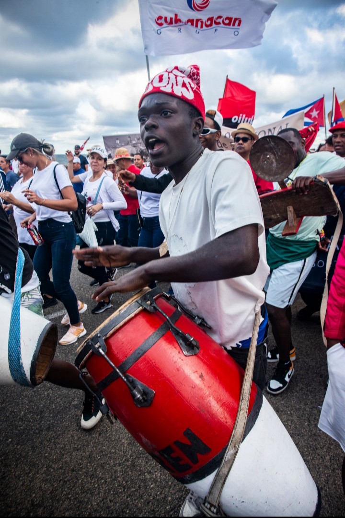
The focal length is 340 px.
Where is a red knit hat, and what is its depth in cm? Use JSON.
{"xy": [178, 85], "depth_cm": 99.8}
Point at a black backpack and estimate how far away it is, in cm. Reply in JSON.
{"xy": [79, 211], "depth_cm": 241.6}
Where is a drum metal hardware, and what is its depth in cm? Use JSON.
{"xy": [130, 381], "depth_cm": 86.1}
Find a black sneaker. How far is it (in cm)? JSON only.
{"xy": [91, 410], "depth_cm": 166.7}
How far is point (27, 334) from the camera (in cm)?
109.3
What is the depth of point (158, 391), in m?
0.852
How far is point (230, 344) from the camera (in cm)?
105.2
